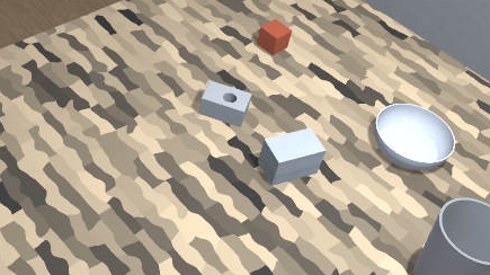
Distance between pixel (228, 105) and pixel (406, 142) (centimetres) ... 26.4 centimetres
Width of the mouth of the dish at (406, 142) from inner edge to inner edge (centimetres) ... 10.8 centimetres
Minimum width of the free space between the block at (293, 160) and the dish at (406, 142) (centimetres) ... 9.7 centimetres
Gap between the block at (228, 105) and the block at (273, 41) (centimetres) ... 13.3 centimetres
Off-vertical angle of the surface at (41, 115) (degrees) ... 90°
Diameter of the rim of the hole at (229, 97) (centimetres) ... 2.0 centimetres
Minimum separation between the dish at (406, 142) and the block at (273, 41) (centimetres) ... 19.7 centimetres
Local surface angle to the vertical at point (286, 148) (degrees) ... 90°
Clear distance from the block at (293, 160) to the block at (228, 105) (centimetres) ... 6.5 centimetres
